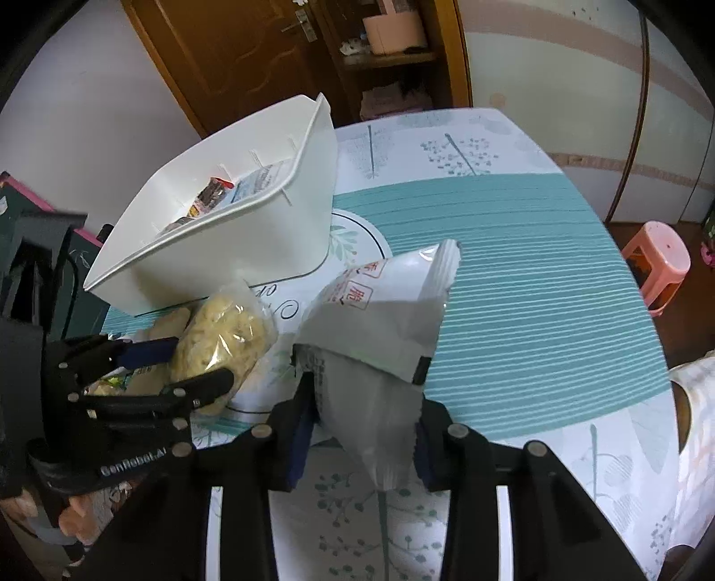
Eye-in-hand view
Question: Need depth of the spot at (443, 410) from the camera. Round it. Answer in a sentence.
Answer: The z-distance from the camera to the spot at (443, 410) is 4 inches.

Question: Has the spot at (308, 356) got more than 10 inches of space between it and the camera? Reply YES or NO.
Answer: NO

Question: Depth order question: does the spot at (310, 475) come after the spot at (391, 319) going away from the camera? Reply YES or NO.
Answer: YES

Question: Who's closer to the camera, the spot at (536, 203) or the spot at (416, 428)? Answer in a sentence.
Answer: Between the spot at (536, 203) and the spot at (416, 428), the one that comes first in depth is the spot at (416, 428).

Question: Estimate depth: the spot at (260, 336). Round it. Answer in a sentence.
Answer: The camera sees the spot at (260, 336) at a depth of 7 inches.

